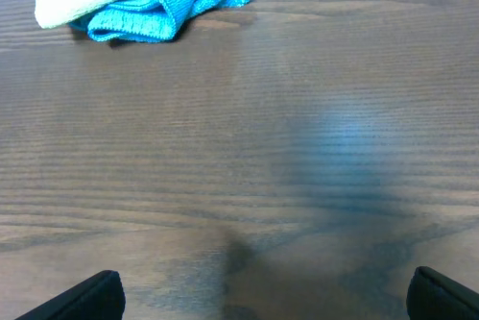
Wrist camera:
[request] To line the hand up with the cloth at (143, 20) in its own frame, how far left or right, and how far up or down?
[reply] left by 9.6 cm, up by 7.3 cm
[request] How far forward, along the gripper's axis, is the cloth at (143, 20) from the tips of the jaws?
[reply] about 21.3 cm
